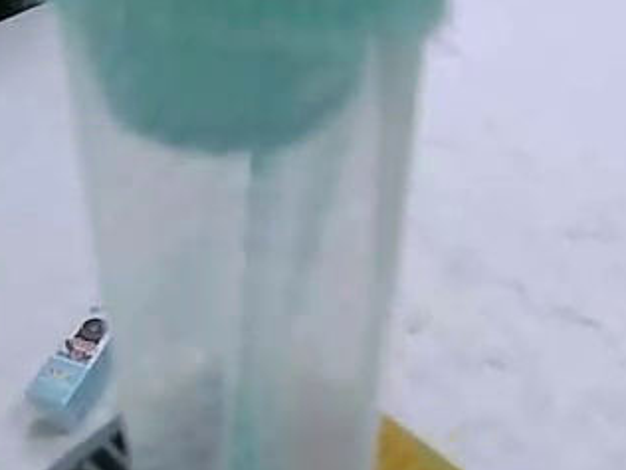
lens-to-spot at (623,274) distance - 34.1 cm
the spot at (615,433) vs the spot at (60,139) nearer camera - the spot at (615,433)
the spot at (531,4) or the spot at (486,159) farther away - the spot at (531,4)
